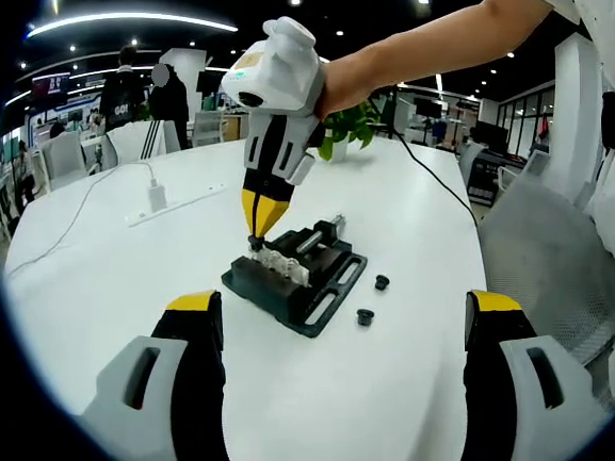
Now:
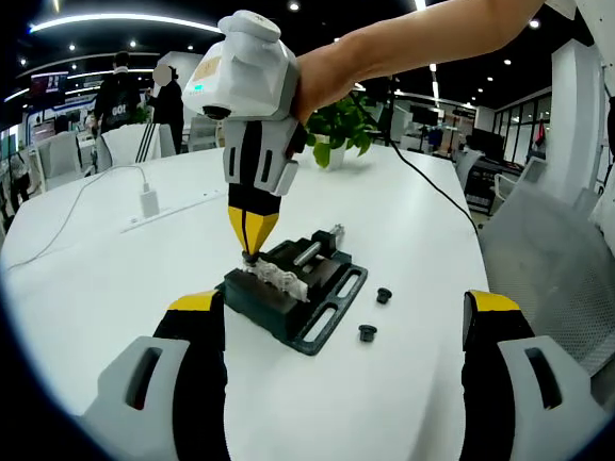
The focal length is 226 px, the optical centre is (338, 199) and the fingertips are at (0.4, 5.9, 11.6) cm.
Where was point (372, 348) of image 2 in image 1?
[370, 331]
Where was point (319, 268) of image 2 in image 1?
[320, 256]
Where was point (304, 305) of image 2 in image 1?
[305, 289]
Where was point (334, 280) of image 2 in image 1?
[334, 267]
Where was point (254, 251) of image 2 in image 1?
[260, 236]
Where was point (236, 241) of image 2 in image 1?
[244, 226]
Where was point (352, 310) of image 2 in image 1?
[351, 295]
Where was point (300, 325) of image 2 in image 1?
[301, 308]
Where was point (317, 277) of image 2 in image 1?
[318, 264]
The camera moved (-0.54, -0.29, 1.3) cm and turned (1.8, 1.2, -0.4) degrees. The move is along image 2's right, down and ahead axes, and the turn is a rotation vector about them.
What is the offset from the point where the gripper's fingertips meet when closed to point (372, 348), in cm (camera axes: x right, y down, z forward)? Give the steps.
In image 1: (370, 331)
Lens distortion: too large to triangulate
Estimated depth ≈ 18.2 cm
Right of the camera ≈ 3.2 cm
Down from the camera ≈ 14.4 cm
From the fingertips = (right, down, depth) - fingertips = (3.2, 14.4, 18.2) - (0.4, 5.9, 11.6) = (2.8, 8.5, 6.6) cm
Would the fingertips close on that exact spot? no
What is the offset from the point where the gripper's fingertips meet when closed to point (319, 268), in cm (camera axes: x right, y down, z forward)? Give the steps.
In image 1: (320, 256)
Lens distortion: small
Corrected for the turn = (320, 256) rotated by (-1.8, -1.2, 0.4) degrees = (315, 264)
Shift in x = 315 - 319 = -4 px, too small to triangulate
Estimated depth ≈ 25.7 cm
Right of the camera ≈ -2.3 cm
Down from the camera ≈ 8.2 cm
From the fingertips = (right, down, depth) - fingertips = (-2.3, 8.2, 25.7) - (0.4, 5.9, 11.6) = (-2.7, 2.3, 14.1) cm
Would the fingertips close on that exact spot? no
